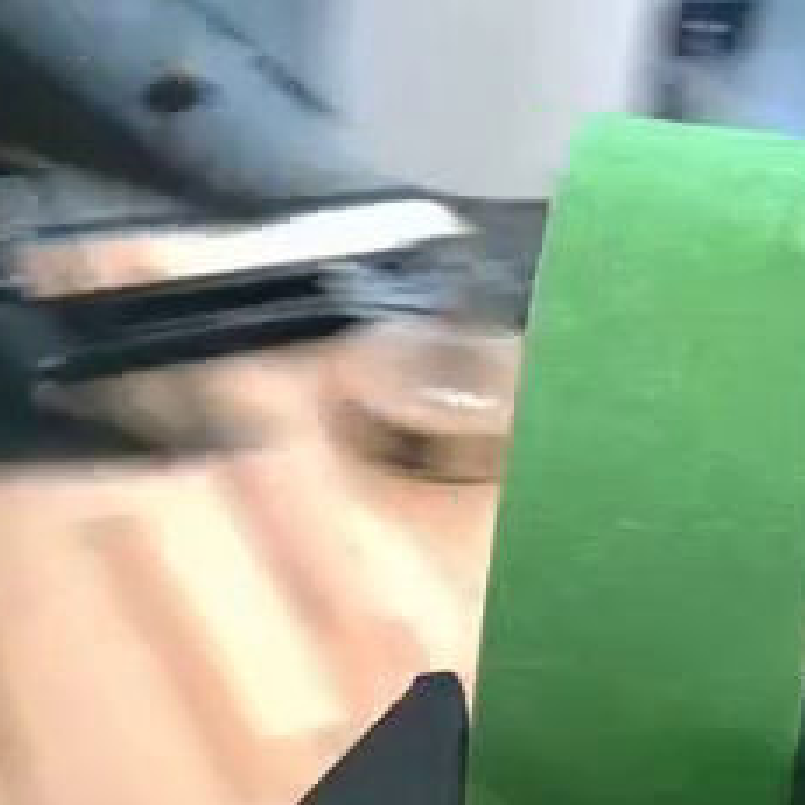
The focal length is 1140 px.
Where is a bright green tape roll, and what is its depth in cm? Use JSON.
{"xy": [663, 495], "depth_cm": 8.7}
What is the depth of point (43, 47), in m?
0.146
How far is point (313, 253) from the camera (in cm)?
82.6
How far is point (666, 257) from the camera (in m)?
0.094
